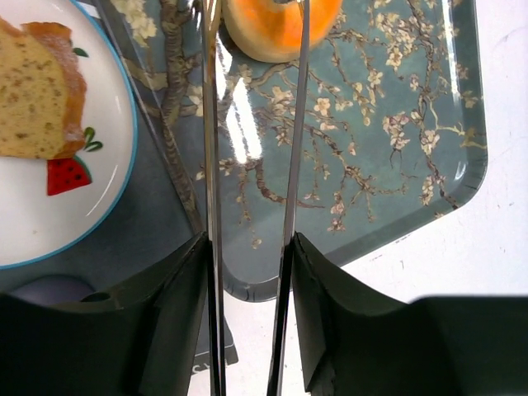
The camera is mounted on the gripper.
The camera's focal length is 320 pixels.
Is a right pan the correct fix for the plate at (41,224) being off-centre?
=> no
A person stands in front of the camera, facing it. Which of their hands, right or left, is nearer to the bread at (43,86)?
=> right
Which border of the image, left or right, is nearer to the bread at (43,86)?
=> left
